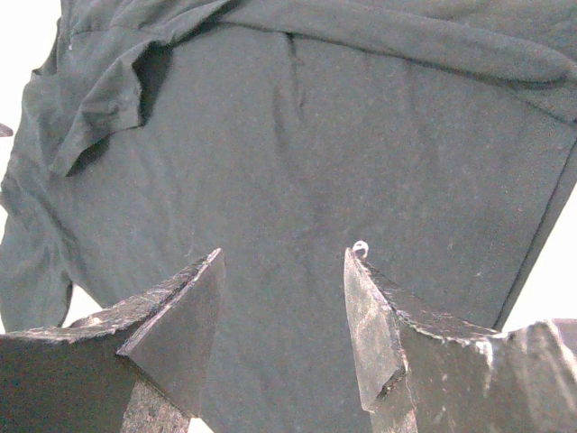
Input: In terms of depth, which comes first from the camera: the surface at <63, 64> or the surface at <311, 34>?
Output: The surface at <311, 34>, by the look of it.
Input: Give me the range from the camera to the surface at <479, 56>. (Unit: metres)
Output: About 0.239 meters.
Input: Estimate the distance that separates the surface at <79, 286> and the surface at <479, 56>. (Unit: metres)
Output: Roughly 0.472 meters.
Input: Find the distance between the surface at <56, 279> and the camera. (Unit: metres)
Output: Approximately 0.459 meters.
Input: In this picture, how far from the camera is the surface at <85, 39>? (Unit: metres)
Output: Roughly 0.504 meters.
